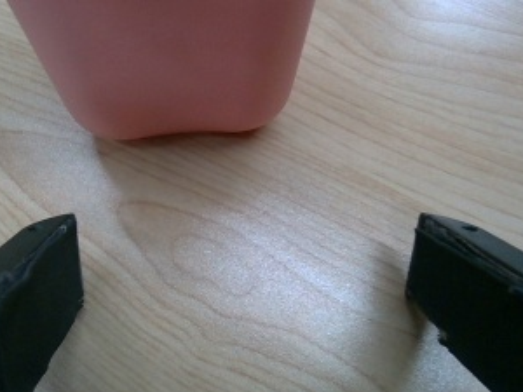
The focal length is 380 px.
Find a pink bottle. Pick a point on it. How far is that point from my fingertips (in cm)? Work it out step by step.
Where the fingertips would meet: pixel (240, 230), depth ≈ 11.2 cm
Pink bottle: pixel (163, 65), depth ≈ 8.8 cm
Forward = object depth − fingertip depth = 8.8 − 11.2 = -2.4 cm
Right of the fingertips ≈ -2.0 cm
Down from the fingertips ≈ -4.0 cm
Straight-line distance = √(forward² + right² + down²) = √((-2.4)² + (-2.0)² + (-4.0)²) = 5.1 cm
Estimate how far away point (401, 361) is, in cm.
9.4
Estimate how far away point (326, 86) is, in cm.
12.8
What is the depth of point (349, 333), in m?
0.10
